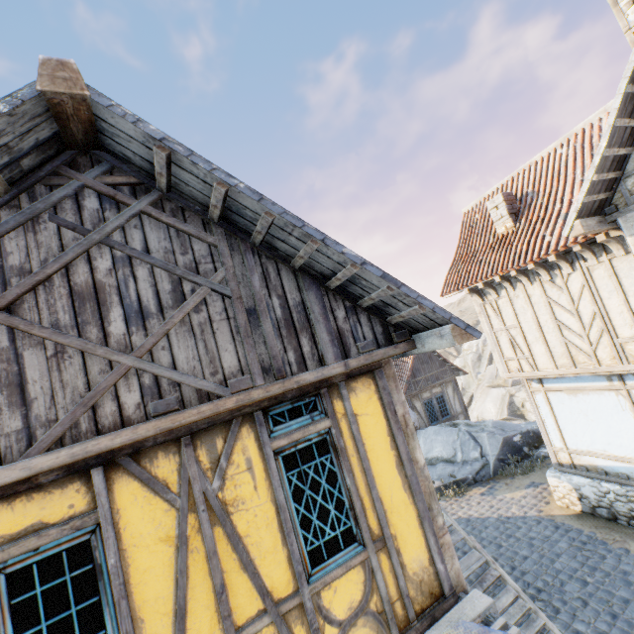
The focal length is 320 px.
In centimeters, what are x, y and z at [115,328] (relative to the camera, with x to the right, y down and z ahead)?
(-179, 10, 282)

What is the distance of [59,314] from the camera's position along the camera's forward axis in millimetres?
2680

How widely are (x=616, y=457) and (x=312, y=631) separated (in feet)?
29.7

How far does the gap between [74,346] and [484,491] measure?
13.3 m

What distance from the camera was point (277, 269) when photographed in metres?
3.60

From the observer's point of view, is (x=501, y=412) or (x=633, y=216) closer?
(x=633, y=216)

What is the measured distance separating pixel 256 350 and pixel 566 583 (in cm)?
891

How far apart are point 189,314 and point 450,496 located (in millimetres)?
12440

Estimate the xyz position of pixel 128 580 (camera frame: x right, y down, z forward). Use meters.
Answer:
(-1.56, 2.18, 2.63)

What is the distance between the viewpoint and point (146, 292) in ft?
9.81

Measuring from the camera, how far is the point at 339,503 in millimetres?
3479

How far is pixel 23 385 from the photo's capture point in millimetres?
2471

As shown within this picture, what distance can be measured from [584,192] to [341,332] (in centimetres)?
515

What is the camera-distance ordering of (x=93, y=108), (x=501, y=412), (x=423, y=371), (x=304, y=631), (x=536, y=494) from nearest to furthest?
1. (x=93, y=108)
2. (x=304, y=631)
3. (x=536, y=494)
4. (x=423, y=371)
5. (x=501, y=412)

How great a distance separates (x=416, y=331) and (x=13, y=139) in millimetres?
4264

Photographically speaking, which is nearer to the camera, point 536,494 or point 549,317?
point 549,317

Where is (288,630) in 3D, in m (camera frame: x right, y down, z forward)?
(-0.27, 2.96, 2.99)

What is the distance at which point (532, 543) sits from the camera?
830cm

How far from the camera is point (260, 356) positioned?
3.28 meters

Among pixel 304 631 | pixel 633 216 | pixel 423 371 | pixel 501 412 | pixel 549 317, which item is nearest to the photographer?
pixel 304 631

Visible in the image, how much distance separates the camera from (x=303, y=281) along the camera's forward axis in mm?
3652

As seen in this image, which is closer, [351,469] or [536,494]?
[351,469]

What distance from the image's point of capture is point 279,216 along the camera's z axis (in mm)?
3021
